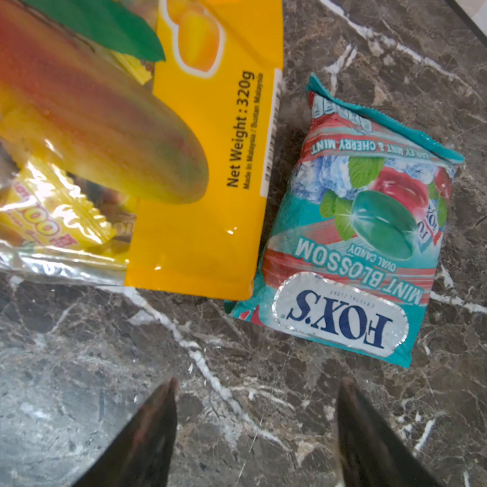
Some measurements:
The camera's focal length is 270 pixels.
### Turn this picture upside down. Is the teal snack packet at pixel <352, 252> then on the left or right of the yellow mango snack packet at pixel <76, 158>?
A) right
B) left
B

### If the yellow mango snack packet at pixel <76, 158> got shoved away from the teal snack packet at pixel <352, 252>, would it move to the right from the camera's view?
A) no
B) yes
A

